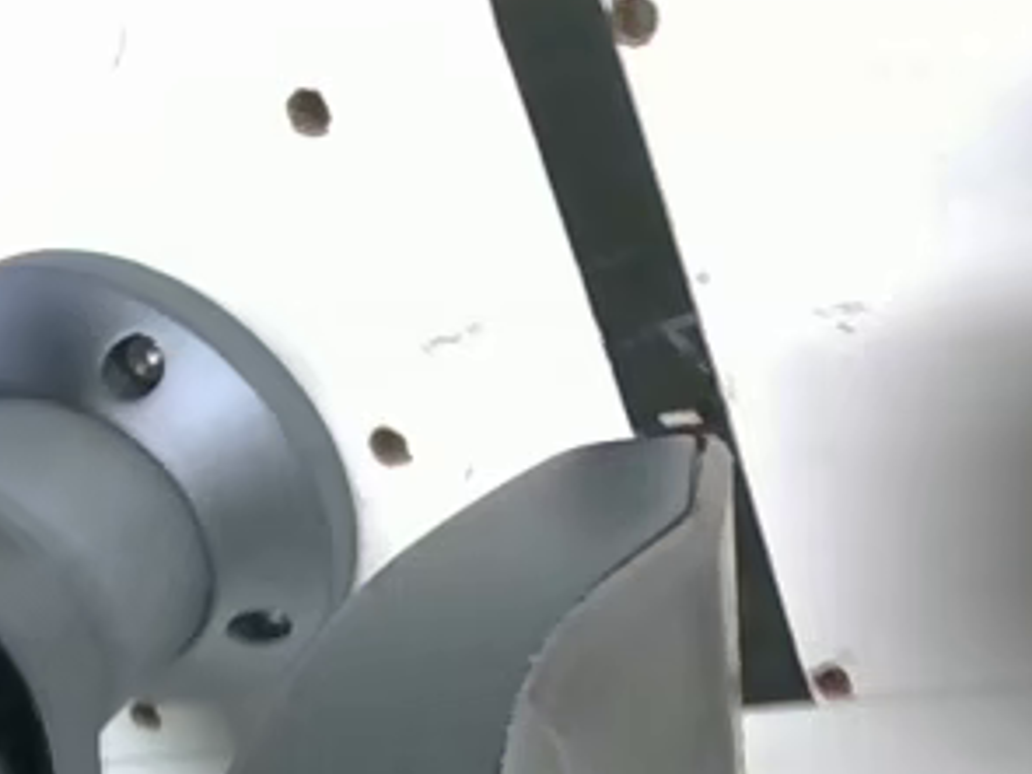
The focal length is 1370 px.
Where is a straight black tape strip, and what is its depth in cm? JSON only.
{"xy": [624, 232], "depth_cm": 24.8}
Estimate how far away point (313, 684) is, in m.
0.092
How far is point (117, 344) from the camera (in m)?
0.269
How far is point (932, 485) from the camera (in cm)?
26.0
